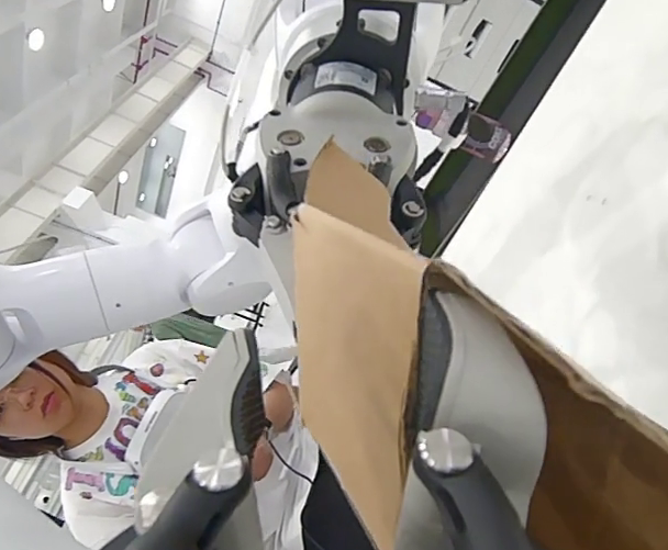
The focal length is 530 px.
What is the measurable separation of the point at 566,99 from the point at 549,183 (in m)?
0.090

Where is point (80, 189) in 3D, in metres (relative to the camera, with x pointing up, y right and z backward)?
(0.842, -2.450, -5.161)

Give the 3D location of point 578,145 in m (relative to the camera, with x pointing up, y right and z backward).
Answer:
(0.111, 0.206, -0.440)

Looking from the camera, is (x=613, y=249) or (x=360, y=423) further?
(x=613, y=249)

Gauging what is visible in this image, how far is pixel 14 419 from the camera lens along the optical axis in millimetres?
780

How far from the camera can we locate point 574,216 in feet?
1.350

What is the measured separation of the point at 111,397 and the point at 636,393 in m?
0.842

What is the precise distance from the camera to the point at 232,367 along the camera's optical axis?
4.17 inches

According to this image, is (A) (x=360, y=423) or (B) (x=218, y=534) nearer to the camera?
(B) (x=218, y=534)

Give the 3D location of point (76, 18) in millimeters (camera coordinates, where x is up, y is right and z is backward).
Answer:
(2593, -2592, -5438)

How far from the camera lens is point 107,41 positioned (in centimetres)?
595.0

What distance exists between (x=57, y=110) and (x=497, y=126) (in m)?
5.719

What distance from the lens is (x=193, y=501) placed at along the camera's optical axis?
75 mm

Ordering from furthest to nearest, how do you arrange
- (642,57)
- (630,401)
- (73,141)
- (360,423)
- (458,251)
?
(73,141) > (458,251) > (642,57) > (630,401) > (360,423)

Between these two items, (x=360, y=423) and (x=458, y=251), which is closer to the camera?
(x=360, y=423)

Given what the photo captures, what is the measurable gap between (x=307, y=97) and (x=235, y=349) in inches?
7.15

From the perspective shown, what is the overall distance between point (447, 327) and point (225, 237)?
1.464ft

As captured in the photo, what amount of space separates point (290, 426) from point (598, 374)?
0.689m

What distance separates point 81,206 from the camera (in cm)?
511.0

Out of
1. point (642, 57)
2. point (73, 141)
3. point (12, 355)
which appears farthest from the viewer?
point (73, 141)

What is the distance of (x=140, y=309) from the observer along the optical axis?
0.541 m

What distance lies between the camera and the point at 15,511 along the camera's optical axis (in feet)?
1.271

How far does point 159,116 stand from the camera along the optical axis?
6044 millimetres
